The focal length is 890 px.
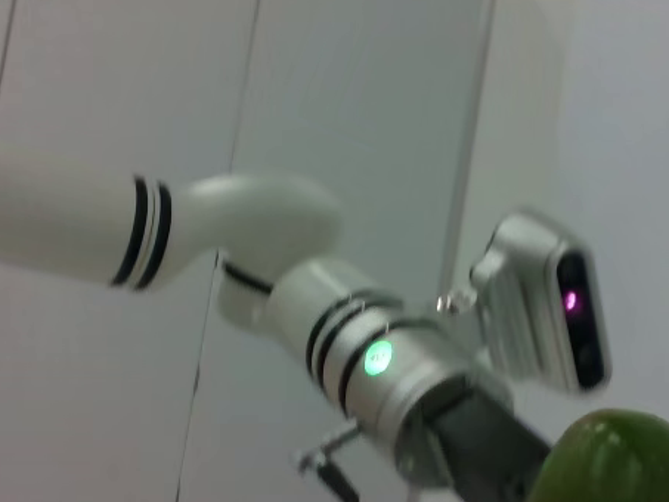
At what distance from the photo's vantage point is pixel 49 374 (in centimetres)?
106.7

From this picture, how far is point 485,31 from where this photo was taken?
3.882 feet

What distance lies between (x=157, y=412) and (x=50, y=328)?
6.18 inches

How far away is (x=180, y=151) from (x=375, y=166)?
244mm

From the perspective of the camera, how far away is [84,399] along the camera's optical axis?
1.07m

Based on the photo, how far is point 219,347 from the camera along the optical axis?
42.76 inches

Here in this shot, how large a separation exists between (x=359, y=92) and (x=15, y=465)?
2.009ft

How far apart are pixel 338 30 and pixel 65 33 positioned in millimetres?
326

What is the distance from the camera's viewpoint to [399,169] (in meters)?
1.16

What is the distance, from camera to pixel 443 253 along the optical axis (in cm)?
116.8

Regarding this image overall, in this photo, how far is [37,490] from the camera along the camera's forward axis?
3.487 feet

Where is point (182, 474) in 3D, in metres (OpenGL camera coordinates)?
(-0.182, -0.269, -1.080)

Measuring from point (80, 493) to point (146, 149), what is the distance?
1.360ft

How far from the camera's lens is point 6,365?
1.06 m

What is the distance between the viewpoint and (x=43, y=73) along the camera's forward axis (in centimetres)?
107.1

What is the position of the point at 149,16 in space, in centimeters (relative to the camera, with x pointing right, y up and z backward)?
(-21.9, 27.8, -109.9)

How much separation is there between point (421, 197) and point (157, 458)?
1.521 feet

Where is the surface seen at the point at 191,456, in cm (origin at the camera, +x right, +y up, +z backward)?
(-17.2, -24.8, -108.1)
